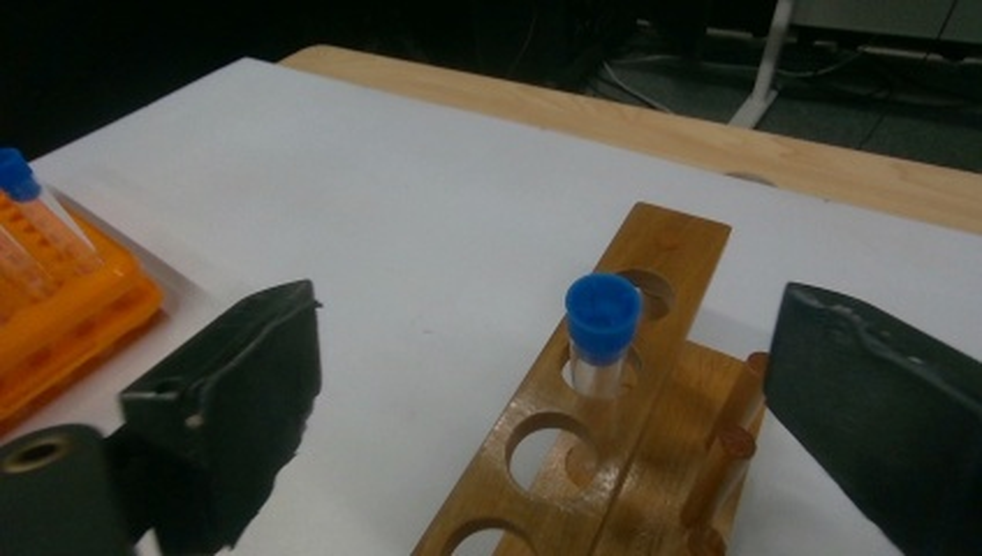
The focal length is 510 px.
Query: If both were identical tools, which would look smaller to this wrist camera, the blue cap @ (601, 295) or the blue-capped test tube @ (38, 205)? Format: JSON
Result: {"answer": "the blue-capped test tube"}
Query: Suppose the image is cut in two down the middle and only the left piece is saved. Is the blue-capped test tube in the saved piece? Format: JSON
Result: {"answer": "yes"}
Query: Pushing it toward the image centre, which direction does the blue-capped test tube go: left or right? Format: JSON
Result: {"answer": "right"}
Query: If the blue-capped test tube were perfectly sharp in this shot, would any blur on the blue cap @ (601, 295) come from it being behind the focus or in front of the focus? Format: JSON
Result: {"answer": "in front of the focus"}
